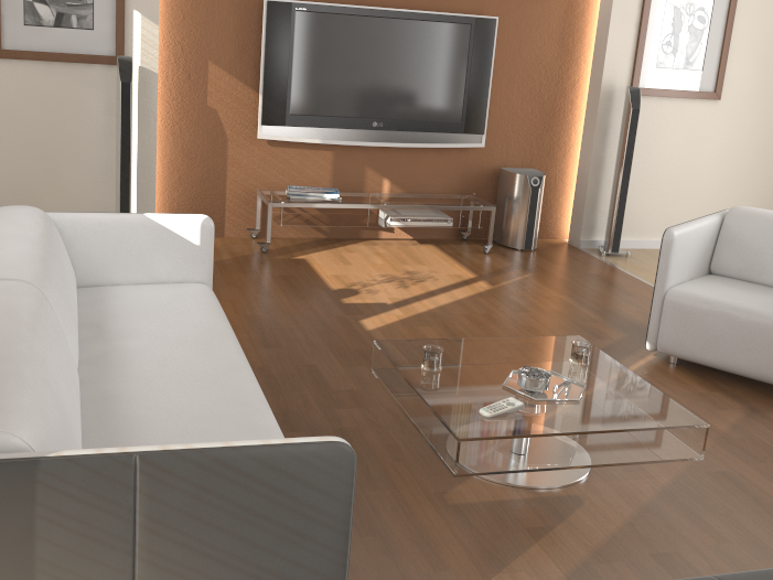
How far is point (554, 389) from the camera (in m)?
3.46
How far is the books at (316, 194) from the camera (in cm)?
637.7
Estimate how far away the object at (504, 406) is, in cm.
321.4
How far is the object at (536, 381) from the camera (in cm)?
341.7
